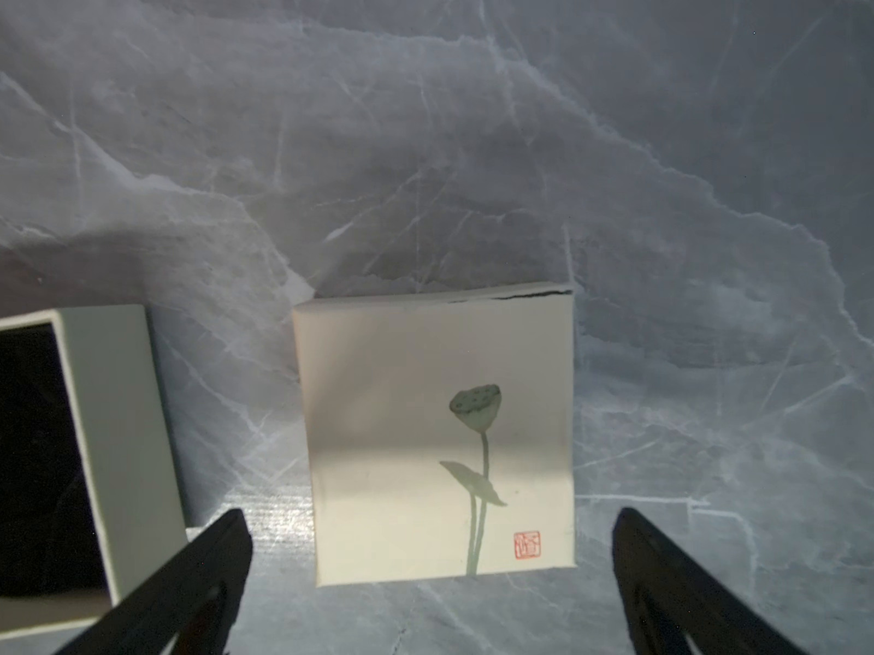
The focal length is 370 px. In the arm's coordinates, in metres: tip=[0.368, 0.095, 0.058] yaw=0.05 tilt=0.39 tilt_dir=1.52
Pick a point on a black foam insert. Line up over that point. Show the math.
Black foam insert: pixel (2, 421)
Going straight down, the gripper lands at: (429, 481)
Error right in the picture ≈ -0.150 m
Error up in the picture ≈ 0.013 m
Picture right, in the arm's axes = (cos(yaw), sin(yaw)) = (cos(0.05), sin(0.05)) = (0.999, 0.050)
Picture up, in the arm's axes = (-sin(yaw), cos(yaw)) = (-0.050, 0.999)
Move = error right × picture right + error up × picture up = -0.150 × (0.999, 0.050) + 0.013 × (-0.050, 0.999) = (-0.150, 0.005) m
New position = tip + move = (0.368, 0.095) + (-0.150, 0.005) = (0.218, 0.100) m
Length of the move = √((-0.150)² + 0.005²) = 0.150 m
Lined up already (within 0.02 m)? 0.150 ≥ 0.02, so no
